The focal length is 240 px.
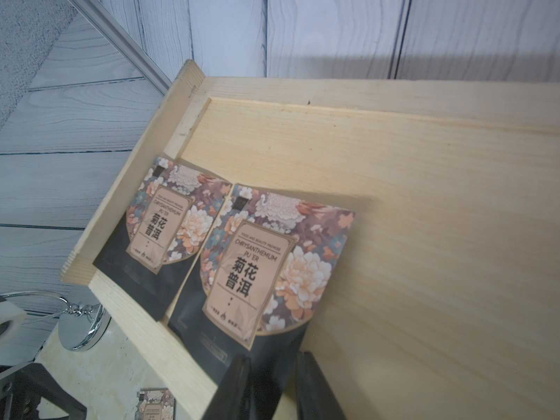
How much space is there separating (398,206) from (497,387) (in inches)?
2.48

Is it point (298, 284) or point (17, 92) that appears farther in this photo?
point (17, 92)

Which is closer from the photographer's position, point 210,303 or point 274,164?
point 210,303

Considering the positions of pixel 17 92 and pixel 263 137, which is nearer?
pixel 263 137

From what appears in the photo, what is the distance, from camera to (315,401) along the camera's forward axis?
0.062 meters

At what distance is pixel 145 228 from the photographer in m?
0.156

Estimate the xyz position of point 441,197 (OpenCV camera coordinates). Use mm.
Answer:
(65, -4, 98)

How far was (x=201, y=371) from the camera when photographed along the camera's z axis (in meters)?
0.108

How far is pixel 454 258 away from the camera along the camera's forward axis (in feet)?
0.288

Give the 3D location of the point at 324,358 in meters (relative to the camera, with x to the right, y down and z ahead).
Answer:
(0.018, 0.055, 0.091)

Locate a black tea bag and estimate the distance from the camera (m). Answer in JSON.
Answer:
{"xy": [255, 268], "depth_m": 0.110}

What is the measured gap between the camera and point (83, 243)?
0.528ft

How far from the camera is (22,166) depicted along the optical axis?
43.3 cm

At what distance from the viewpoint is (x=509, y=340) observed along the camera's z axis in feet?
0.243

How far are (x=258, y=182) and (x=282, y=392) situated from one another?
0.097 m

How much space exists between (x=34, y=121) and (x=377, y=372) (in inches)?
25.05

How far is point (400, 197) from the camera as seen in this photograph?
0.340ft

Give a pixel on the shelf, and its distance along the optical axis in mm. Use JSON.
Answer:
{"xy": [452, 218], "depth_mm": 93}

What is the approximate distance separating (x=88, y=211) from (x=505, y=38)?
70.5cm
